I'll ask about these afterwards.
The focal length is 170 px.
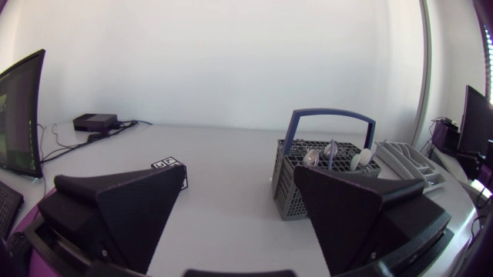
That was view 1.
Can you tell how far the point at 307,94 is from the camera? 77.7 cm.
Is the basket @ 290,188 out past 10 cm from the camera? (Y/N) Y.
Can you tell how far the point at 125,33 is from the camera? 63.0 cm.
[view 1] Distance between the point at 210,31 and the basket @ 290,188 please 67.6 cm.
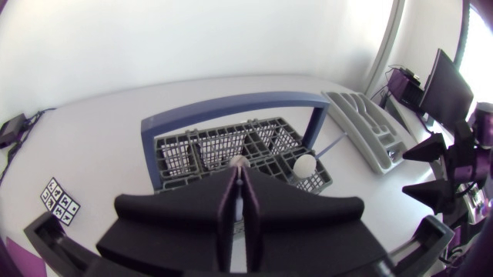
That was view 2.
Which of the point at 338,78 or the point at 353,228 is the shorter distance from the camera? The point at 353,228.
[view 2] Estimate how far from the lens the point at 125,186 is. 27.4 cm.
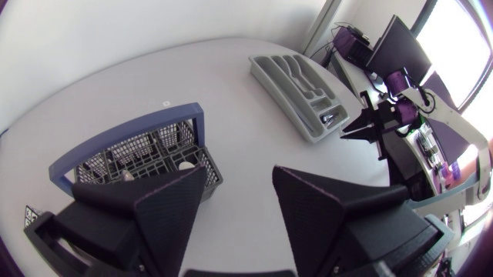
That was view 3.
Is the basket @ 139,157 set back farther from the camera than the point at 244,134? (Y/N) N.
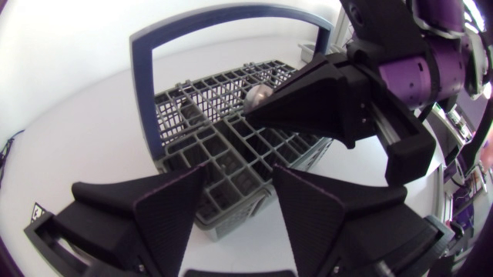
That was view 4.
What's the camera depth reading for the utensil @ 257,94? 14.4 cm.
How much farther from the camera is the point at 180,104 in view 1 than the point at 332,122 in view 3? 19.5 cm.
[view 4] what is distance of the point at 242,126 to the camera 15.2 cm.
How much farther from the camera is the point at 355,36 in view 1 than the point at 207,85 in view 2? 9.0 cm.
